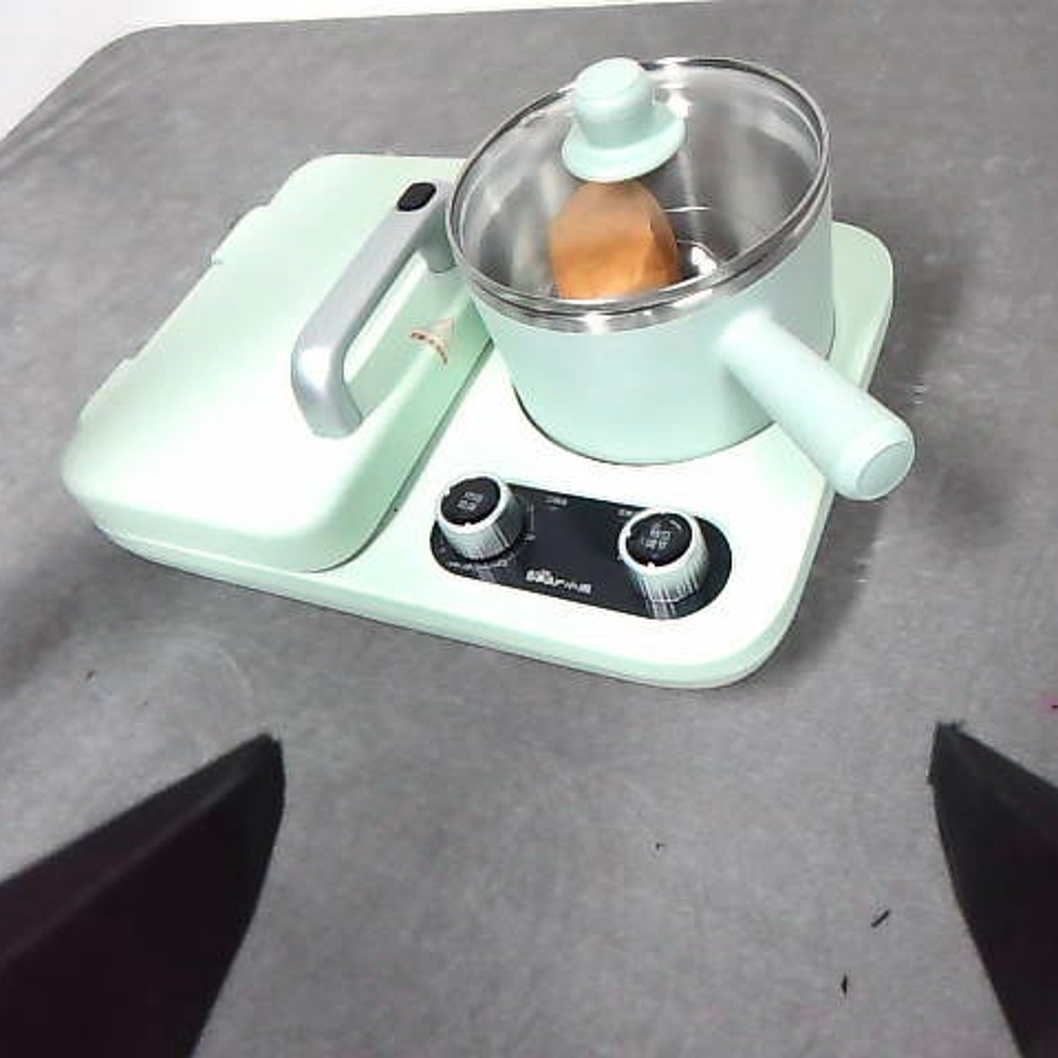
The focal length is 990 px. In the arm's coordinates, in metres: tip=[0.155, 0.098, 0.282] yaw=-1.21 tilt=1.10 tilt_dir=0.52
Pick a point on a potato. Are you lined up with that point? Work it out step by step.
Potato: at (611, 245)
Spot straight below the gripper: below the image
Error right in the image ≈ -0.035 m
Error up in the image ≈ 0.286 m
Image right, in the arm's axes = (cos(yaw), sin(yaw)) = (cos(-1.21), sin(-1.21)) = (0.353, -0.936)
Image up, in the arm's axes = (-sin(yaw), cos(yaw)) = (0.936, 0.353)
Move = error right · image right + error up · image up = -0.035 · (0.353, -0.936) + 0.286 · (0.936, 0.353) = (0.255, 0.134) m
Target = tip + move = (0.155, 0.098) + (0.255, 0.134) = (0.410, 0.232) m
Distance to move = √(0.255² + 0.134²) = 0.288 m
Lined up (within 0.02 m)? 0.288 ≥ 0.02, so no
